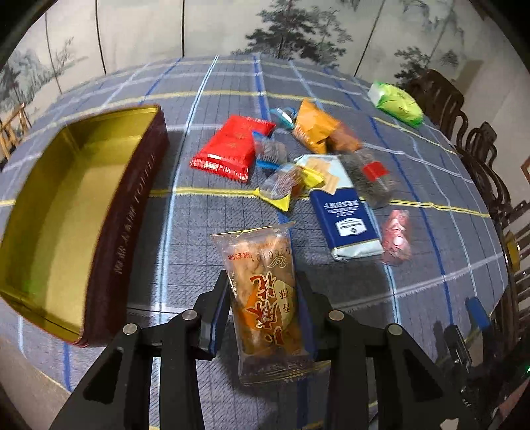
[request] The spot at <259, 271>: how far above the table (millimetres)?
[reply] 54 millimeters
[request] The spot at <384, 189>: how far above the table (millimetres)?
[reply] 32 millimeters
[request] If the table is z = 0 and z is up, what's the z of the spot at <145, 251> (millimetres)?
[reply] 0 millimeters
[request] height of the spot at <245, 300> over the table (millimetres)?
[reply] 49 millimeters
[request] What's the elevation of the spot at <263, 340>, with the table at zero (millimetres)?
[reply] 46 millimeters
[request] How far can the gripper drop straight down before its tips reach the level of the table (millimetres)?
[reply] 25 millimeters
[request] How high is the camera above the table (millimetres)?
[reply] 155 millimeters
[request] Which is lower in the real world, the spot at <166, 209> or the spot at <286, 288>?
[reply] the spot at <166, 209>
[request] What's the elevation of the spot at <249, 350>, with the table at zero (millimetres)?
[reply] 40 millimeters
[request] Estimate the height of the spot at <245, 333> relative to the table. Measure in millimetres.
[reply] 43 millimeters
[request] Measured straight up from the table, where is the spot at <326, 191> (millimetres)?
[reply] 15 millimeters
